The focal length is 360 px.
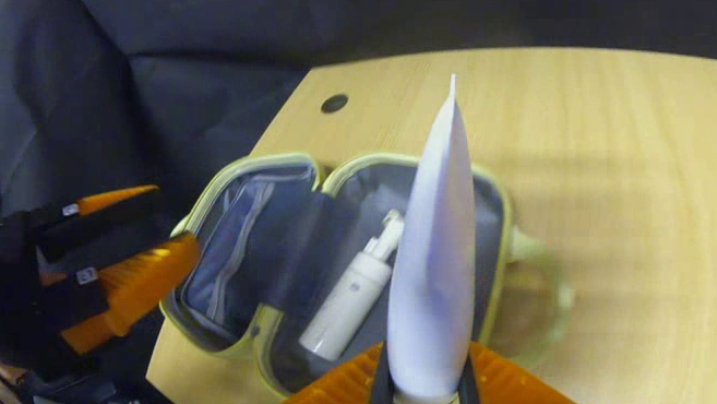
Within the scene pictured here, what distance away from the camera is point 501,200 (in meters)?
0.31

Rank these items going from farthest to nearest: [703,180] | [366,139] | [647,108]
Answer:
[366,139] > [647,108] > [703,180]

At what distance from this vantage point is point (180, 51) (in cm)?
66.2

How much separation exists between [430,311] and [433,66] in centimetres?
57.0

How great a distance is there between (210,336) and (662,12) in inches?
30.17

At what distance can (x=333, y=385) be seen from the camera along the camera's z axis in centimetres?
11.0

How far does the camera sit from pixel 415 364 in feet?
0.36

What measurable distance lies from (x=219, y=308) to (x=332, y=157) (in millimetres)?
306

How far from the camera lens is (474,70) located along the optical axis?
52.0 centimetres

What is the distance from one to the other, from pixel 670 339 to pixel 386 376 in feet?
1.00

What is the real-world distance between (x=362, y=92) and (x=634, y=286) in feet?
1.80

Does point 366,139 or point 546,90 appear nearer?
point 546,90

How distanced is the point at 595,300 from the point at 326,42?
2.032 ft

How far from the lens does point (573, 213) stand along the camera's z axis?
331 millimetres

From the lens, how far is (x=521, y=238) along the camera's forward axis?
320 mm

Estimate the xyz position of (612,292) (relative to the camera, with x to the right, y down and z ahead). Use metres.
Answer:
(0.245, 0.105, 0.267)

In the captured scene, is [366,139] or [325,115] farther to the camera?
[325,115]

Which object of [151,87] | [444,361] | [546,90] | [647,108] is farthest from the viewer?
[151,87]

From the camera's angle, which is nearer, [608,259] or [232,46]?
[608,259]

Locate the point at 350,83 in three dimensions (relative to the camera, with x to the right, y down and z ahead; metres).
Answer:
(-0.021, -0.260, 0.647)

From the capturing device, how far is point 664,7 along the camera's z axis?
26.4cm

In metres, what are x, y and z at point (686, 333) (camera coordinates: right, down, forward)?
(0.307, 0.152, 0.201)

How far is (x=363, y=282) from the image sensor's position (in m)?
0.35
